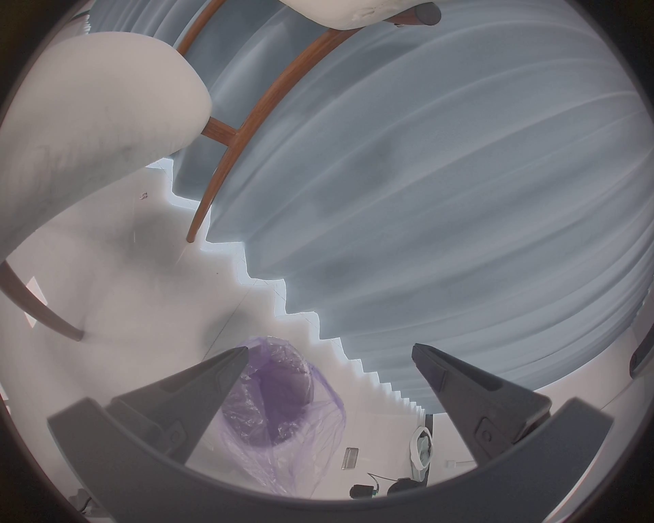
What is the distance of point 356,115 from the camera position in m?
0.266

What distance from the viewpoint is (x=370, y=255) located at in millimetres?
466

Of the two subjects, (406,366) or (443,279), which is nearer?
(443,279)

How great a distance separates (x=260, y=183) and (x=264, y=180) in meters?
0.012

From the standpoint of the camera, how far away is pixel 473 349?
53.6cm

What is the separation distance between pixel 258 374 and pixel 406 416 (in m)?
1.465

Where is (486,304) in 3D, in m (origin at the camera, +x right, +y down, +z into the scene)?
(0.449, 0.121, 0.382)

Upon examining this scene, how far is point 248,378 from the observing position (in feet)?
1.013

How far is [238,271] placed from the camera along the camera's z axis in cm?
58.8

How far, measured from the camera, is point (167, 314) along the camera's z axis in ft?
1.190

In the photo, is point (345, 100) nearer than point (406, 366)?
Yes

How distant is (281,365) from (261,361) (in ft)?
0.199

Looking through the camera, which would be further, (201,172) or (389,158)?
(201,172)

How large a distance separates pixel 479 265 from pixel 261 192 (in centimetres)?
60.3

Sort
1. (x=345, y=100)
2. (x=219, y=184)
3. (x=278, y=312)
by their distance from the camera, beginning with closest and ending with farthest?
(x=345, y=100) → (x=219, y=184) → (x=278, y=312)

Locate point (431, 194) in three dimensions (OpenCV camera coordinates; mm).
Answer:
(224, -141, 329)

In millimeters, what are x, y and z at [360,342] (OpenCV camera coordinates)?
(149, 343, 707)

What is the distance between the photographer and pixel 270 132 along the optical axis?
289 mm

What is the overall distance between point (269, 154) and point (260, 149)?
26 millimetres

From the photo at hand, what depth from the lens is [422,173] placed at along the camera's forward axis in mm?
278

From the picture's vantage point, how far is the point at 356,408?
0.749 m

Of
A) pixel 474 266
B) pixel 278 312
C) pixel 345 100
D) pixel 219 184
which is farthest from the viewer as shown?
pixel 278 312

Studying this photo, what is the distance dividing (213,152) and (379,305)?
70.3cm
